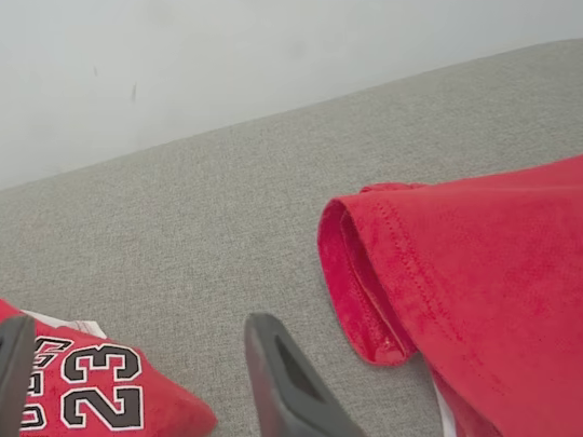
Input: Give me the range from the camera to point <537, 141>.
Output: The depth is 0.369 metres.
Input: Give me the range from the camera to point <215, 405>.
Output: The depth is 0.228 metres.
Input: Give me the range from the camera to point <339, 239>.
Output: The depth is 0.257 metres.
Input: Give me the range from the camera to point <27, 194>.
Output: The depth is 0.428 metres.
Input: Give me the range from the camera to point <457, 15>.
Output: The depth is 0.618 metres.
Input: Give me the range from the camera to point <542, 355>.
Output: The depth is 0.209 metres.
